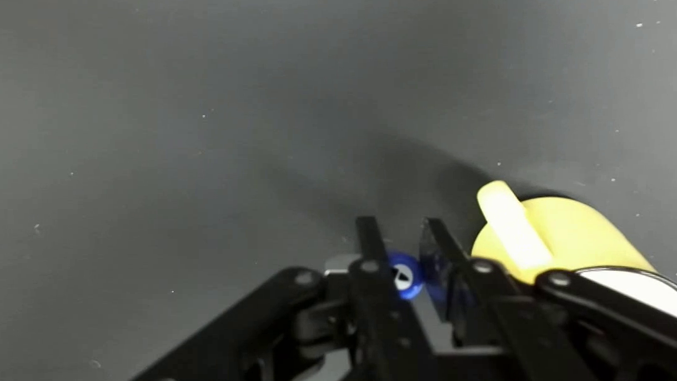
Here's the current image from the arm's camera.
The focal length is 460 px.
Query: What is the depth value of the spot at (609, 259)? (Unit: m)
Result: 0.206 meters
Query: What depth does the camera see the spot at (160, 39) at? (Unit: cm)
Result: 26.8 centimeters
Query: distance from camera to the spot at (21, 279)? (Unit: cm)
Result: 36.0 centimeters
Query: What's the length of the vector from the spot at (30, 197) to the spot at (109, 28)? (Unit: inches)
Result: 5.7 inches
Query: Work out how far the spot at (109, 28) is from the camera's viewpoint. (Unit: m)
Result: 0.268 meters
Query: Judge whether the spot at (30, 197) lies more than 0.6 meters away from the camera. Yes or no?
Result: no
